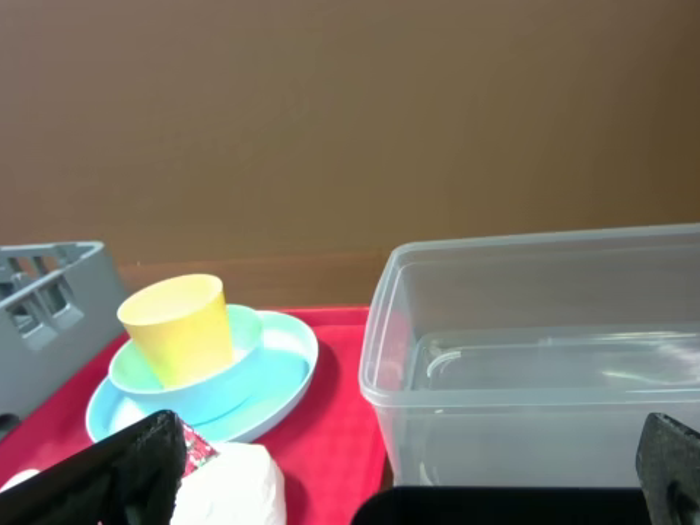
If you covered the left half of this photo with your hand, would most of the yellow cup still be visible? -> no
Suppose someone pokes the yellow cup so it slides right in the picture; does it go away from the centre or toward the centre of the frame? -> toward the centre
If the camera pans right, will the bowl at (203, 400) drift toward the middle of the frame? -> no
